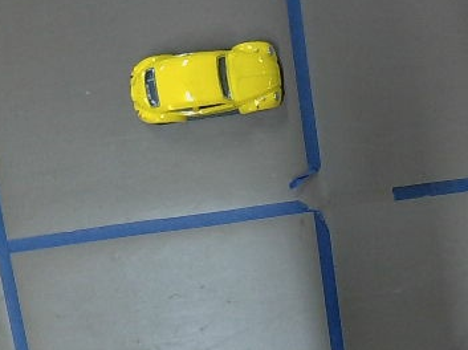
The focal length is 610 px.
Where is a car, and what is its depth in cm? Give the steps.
Position in the image: (174, 89)
Opposite edges: (130, 94), (280, 72)
Apparent size = √((280 - 130)² + (94 - 72)²) = 152 px
Real size ≈ 10.6 cm
Distance from the camera = focal length × real size / apparent size = 610 × 10.6 / 152 = 42.5 cm
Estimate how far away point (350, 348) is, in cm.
47.9
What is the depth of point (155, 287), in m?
0.471
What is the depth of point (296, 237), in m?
0.469
